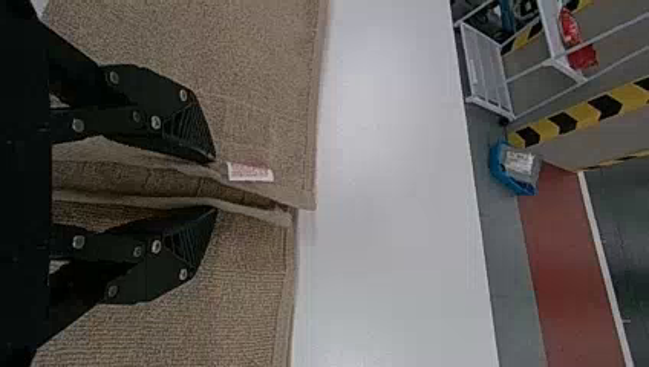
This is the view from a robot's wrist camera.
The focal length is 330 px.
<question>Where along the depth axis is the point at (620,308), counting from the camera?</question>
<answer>Maybe 2.187 meters.</answer>
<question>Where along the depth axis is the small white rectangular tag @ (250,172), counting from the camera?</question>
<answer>Maybe 0.212 meters.</answer>
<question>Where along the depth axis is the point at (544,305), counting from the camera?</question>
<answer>Maybe 1.767 meters.</answer>
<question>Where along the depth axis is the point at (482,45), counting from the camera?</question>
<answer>Maybe 2.021 meters.</answer>
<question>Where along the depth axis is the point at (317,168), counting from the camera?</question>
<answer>Maybe 0.266 meters.</answer>
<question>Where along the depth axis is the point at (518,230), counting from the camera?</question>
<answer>Maybe 1.827 meters.</answer>
